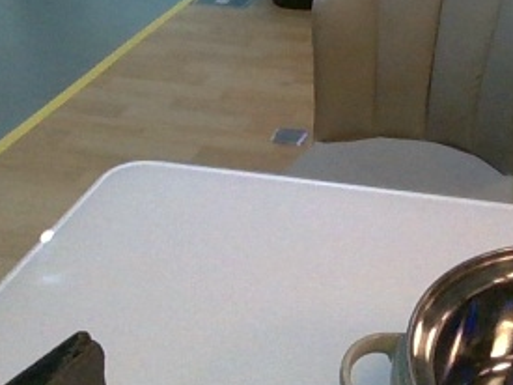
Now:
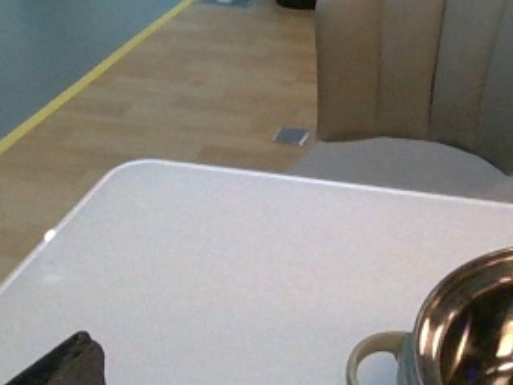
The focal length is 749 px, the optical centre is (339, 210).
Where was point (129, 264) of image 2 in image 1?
[125, 266]
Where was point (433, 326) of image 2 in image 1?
[427, 327]
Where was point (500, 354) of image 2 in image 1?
[495, 354]
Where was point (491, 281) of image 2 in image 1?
[485, 281]
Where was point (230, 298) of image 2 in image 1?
[226, 299]
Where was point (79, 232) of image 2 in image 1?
[76, 233]
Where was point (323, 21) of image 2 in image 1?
[319, 21]
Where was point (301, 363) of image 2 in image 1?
[296, 364]
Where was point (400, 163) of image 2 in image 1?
[397, 163]
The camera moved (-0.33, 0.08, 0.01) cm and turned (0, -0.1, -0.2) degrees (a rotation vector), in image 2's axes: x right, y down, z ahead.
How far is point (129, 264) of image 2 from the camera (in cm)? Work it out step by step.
In image 1: (125, 266)
Lens distortion: small
Corrected for the turn = (125, 266) rotated by (0, 0.1, 0.2) degrees = (126, 265)
Parallax in x = 126 - 129 = -3 px, too small to triangulate
Estimated depth ≈ 73.8 cm
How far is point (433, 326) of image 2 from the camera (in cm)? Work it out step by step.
In image 1: (427, 327)
Lens distortion: small
Corrected for the turn = (427, 327) rotated by (0, 0.1, 0.2) degrees = (428, 327)
Parallax in x = 428 - 433 = -5 px, too small to triangulate
Estimated depth ≈ 44.3 cm
